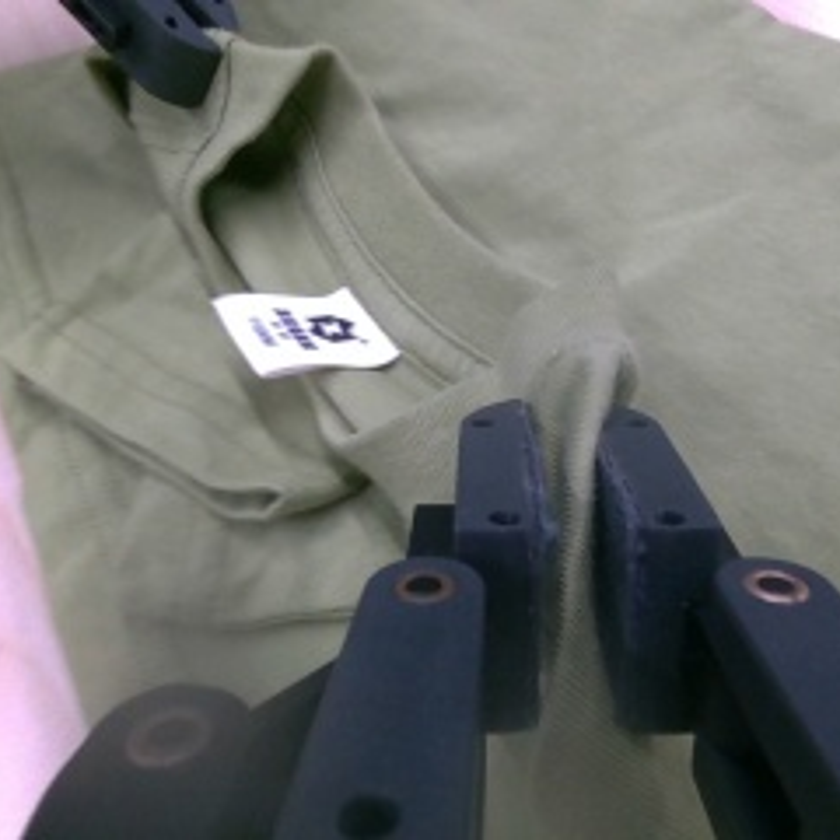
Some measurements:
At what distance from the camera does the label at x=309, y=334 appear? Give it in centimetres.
17.0 cm.
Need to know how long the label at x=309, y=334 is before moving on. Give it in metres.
0.032 m.
